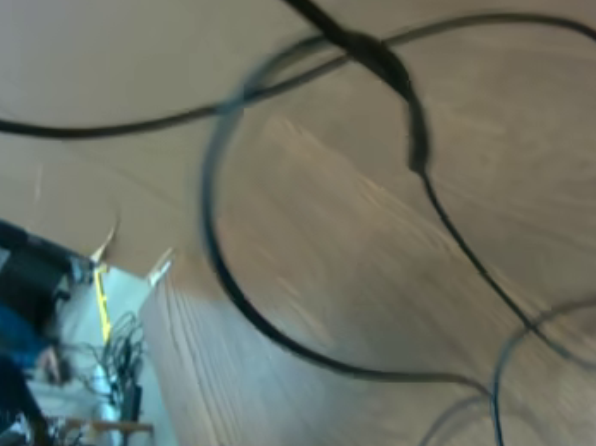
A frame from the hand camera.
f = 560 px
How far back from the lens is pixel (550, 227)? ~46.0 cm
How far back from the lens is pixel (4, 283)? ~374.6 cm
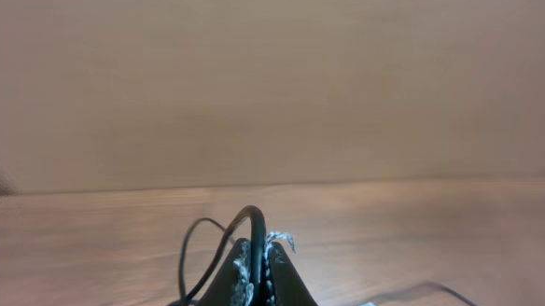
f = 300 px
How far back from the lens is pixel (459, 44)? ~55.0 cm
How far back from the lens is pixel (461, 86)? ~62.8 cm
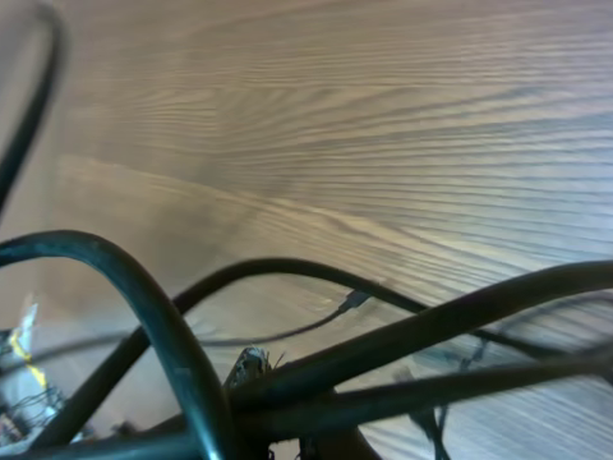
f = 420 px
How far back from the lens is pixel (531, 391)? ~28.9 cm
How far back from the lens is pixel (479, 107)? ~32.5 cm
